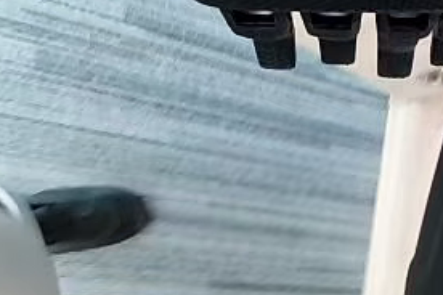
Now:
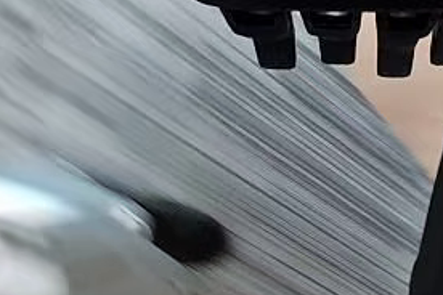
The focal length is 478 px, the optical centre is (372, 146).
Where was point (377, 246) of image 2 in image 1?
[309, 149]
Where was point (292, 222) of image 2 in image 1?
[210, 158]
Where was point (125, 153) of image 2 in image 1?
out of view
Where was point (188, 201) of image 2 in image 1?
[86, 178]
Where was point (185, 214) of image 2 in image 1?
[89, 192]
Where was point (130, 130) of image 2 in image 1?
out of view
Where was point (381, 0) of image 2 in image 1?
on the gripper
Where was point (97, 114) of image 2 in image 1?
out of view
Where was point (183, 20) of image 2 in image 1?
out of view
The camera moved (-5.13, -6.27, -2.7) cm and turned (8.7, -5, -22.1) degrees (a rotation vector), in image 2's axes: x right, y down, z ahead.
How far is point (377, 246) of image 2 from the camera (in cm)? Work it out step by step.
Match in image 1: (309, 149)
Lens distortion: small
Corrected for the turn = (309, 149) rotated by (-8.7, 5, 22.1) degrees = (339, 204)
Parallax in y = 204 - 246 = -42 px
Pixels from centre = 204 - 146 = 58 px
Depth = (focal length * move down - pixels from centre * move ahead) / parallax = (478 * (-6.27) - 58 * (-2.7)) / (-42) = (-2997.06 - (-156.6)) / (-42) = -2840.46 / (-42) = 67.6 cm
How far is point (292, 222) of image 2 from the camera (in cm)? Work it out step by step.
Match in image 1: (210, 158)
Lens distortion: small
Corrected for the turn = (210, 158) rotated by (-8.7, 5, 22.1) degrees = (247, 175)
Parallax in y = 175 - 222 = -47 px
Pixels from centre = 175 - 146 = 29 px
Depth = (focal length * move down - pixels from centre * move ahead) / parallax = (478 * (-6.27) - 29 * (-2.7)) / (-47) = (-2997.06 - (-78.3)) / (-47) = -2918.76 / (-47) = 62.1 cm
